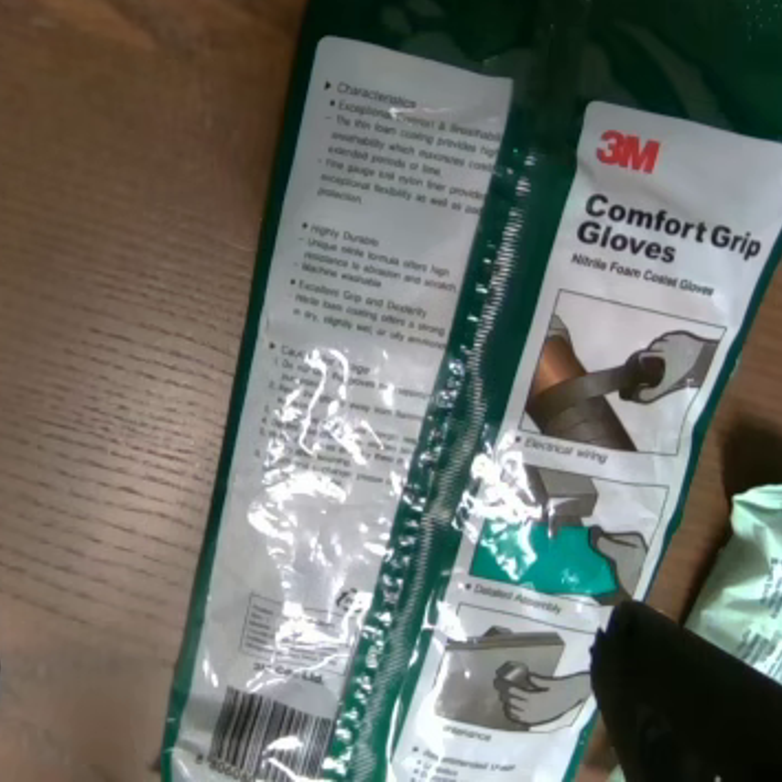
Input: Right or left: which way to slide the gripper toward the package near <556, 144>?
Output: right
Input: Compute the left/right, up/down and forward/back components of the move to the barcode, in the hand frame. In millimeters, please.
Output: left: 5, down: 130, forward: 85
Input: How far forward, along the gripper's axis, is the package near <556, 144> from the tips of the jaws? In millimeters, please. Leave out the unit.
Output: 115
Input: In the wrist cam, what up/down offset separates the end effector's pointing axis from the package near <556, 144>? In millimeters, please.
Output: up: 48
